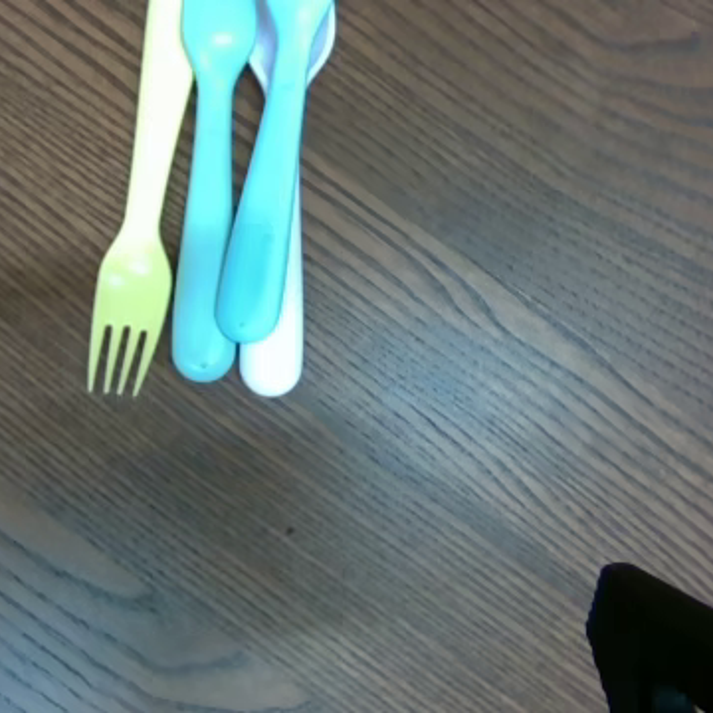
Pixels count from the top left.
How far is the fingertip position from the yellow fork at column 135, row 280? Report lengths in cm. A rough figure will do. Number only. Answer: 15
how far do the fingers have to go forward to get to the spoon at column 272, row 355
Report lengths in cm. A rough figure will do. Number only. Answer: 13
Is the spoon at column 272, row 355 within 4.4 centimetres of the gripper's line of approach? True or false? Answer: true
